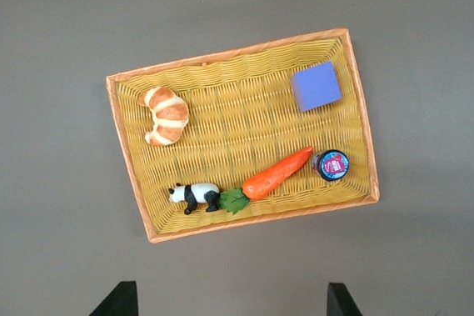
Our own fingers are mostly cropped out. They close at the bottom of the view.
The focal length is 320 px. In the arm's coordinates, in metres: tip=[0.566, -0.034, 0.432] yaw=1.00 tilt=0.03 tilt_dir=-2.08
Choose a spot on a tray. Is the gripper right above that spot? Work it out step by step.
Tray: at (233, 52)
Spot straight below the gripper: (253, 195)
Gap right in the picture ≈ -0.025 m
Gap up in the picture ≈ 0.231 m
Picture right, in the arm's axes = (cos(yaw), sin(yaw)) = (cos(1.00), sin(1.00)) = (0.540, 0.841)
Picture up, in the arm's axes = (-sin(yaw), cos(yaw)) = (-0.841, 0.540)
Move = gap right × picture right + gap up × picture up = -0.025 × (0.540, 0.841) + 0.231 × (-0.841, 0.540) = (-0.208, 0.104) m
Goal = tip + move = (0.566, -0.034) + (-0.208, 0.104) = (0.358, 0.070) m
Length of the move = √((-0.208)² + 0.104²) = 0.233 m
Lined up (within 0.02 m)? 0.233 ≥ 0.02, so no
